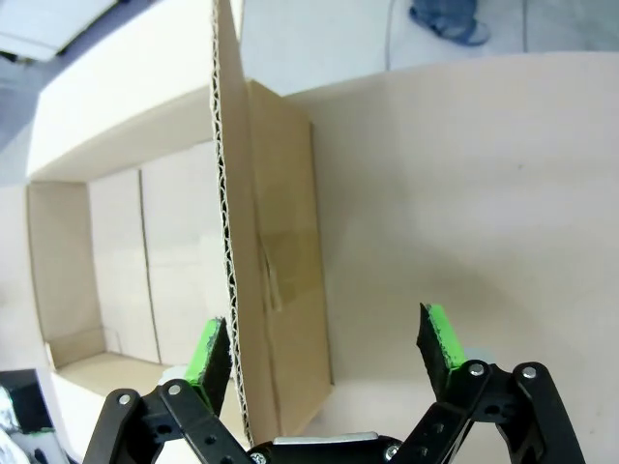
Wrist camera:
Operator: Judging from the image, how far is pixel (171,79) from pixel (330,43)? (in cm) Digits only.
Robot: 113.5
Operator: I wonder if pixel (330,43) is further away from the camera than pixel (439,301). True or false?
Robot: true
Operator: Measure pixel (310,406) to pixel (439,301), straight line. (in cm) Digits only.
Robot: 13.3
Operator: Tell me the distance between pixel (567,292) and pixel (385,235). (in cm) Digits only.
Robot: 15.9
Operator: What's the distance to pixel (171,79) from the camera position? (in cm) Digits only.
Robot: 22.4
Operator: how much behind pixel (567,292) is pixel (52,269)
(in cm) Digits only.
Robot: 14.6
Operator: what depth is pixel (310,406) at
(in cm) Digits only.
Robot: 25.9
Operator: What distance separates pixel (385,235) from the camera? (in cm) Digits only.
Robot: 28.3
